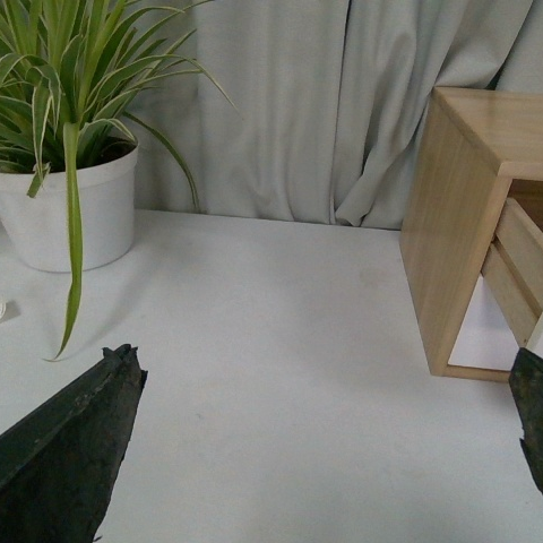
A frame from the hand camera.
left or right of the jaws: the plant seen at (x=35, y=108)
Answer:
left
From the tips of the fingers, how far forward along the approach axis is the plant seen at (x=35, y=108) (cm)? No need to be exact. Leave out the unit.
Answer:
25
